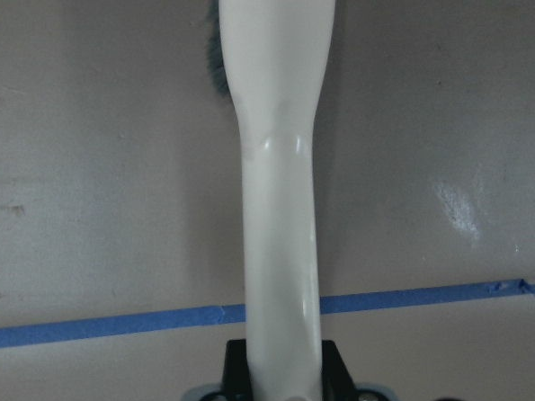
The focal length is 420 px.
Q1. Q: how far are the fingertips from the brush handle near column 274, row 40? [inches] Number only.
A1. 4.6

